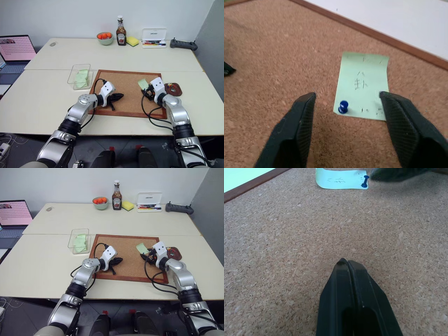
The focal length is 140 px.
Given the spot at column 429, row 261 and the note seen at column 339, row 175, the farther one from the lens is the note seen at column 339, row 175.
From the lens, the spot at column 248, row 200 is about 7 inches away.
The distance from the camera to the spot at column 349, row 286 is 3 inches.
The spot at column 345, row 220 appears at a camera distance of 5 inches.
